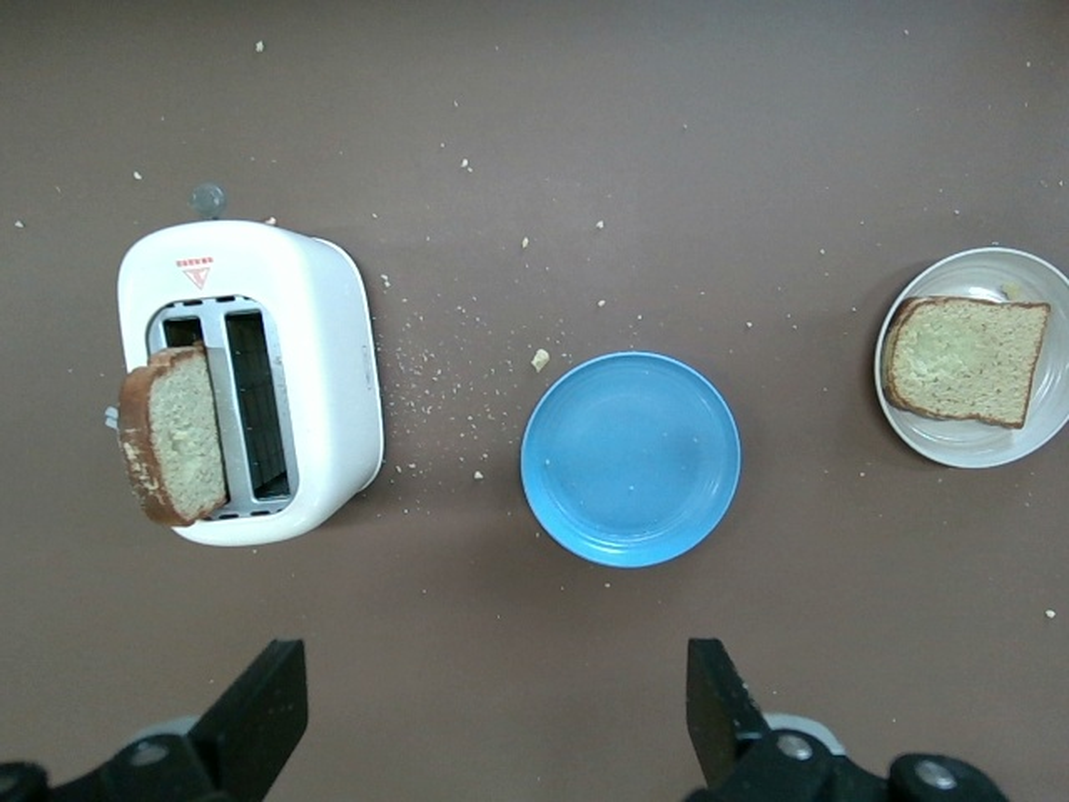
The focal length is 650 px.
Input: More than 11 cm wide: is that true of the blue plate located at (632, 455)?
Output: Yes
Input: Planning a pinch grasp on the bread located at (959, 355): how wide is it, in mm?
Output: 136 mm or so.
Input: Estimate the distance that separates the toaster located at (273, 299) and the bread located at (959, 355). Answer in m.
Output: The distance is about 0.572 m.
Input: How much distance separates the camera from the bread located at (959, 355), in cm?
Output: About 57.5 cm.
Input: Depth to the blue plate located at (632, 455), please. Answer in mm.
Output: 600 mm from the camera.
